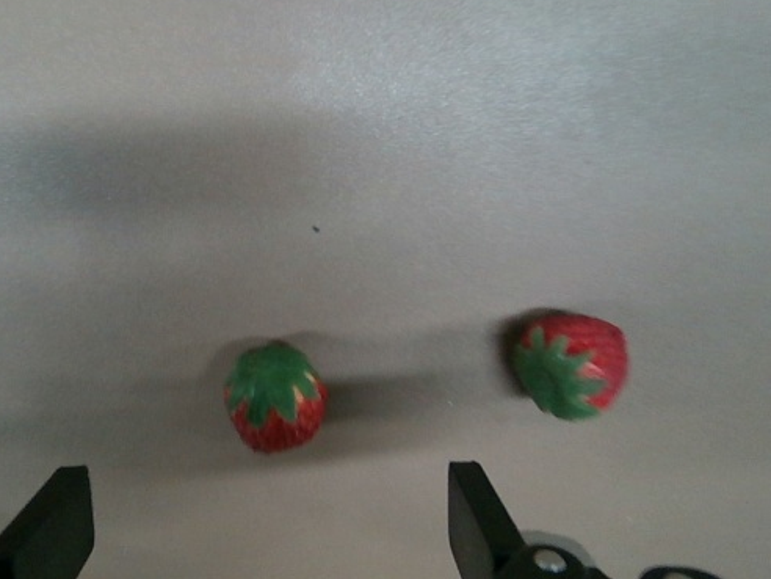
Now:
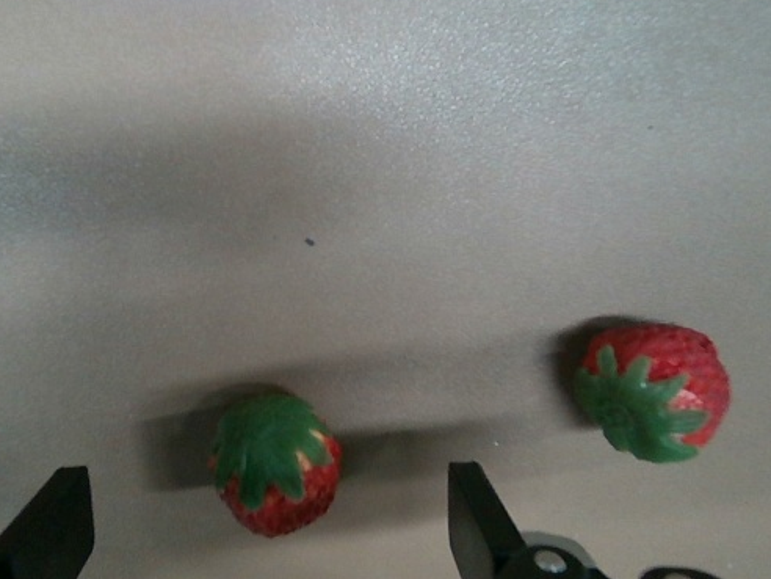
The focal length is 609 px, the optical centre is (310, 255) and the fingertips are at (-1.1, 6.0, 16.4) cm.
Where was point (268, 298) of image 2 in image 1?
[279, 271]
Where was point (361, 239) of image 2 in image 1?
[356, 230]
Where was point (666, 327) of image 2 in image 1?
[585, 317]
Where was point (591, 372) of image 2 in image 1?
[525, 347]
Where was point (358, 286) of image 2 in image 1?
[350, 267]
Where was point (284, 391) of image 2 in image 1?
[286, 343]
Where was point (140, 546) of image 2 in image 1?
[158, 466]
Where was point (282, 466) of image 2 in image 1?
[281, 395]
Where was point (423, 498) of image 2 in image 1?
[389, 438]
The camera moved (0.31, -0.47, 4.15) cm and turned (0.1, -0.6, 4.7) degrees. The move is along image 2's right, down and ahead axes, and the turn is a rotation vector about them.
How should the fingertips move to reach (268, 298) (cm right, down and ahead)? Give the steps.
In image 1: (279, 271)
Lens distortion: small
Without the rotation = (279, 271) rotated by (-0.1, 0.6, -4.7) degrees = (287, 274)
Disparity in y = 274 - 298 = -24 px
Pixels from centre = 274 - 255 = 19 px
Depth = (focal length · move down - pixels from centre · move ahead) / disparity = (609 · (-0.47) - 19 · 4.15) / (-24) = (-286.23 - 78.85) / (-24) = -365.08 / (-24) = 15.2 cm
Right of the camera = (x - centre x) · depth / focal length = (268 - 310) · 15.2 / 609 = -1.0 cm
Down from the camera = (y - centre y) · depth / focal length = (298 - 255) · 15.2 / 609 = 1.1 cm
Offset = (right, down, depth) - fingertips = (-1.0, 1.1, 15.2) - (-1.1, 6.0, 16.4) = (0.1, -4.9, -1.2) cm
Is that point where the fingertips would close? no
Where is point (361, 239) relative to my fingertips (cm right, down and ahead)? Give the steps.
In image 1: (356, 230)
Lens distortion: small
Without the rotation = (356, 230) rotated by (-0.1, 0.6, -4.7) degrees = (360, 227)
Disparity in y = 227 - 239 = -12 px
Pixels from centre = 227 - 255 = -28 px
Depth = (focal length · move down - pixels from centre · move ahead) / disparity = (609 · (-0.47) - (-28) · 4.15) / (-12) = (-286.23 - (-116.2)) / (-12) = -170.03 / (-12) = 14.2 cm
Right of the camera = (x - centre x) · depth / focal length = (361 - 310) · 14.2 / 609 = 1.2 cm
Down from the camera = (y - centre y) · depth / focal length = (239 - 255) · 14.2 / 609 = -0.4 cm
Offset = (right, down, depth) - fingertips = (1.2, -0.4, 14.2) - (-1.1, 6.0, 16.4) = (2.3, -6.4, -2.2) cm
Is that point where the fingertips would close? no
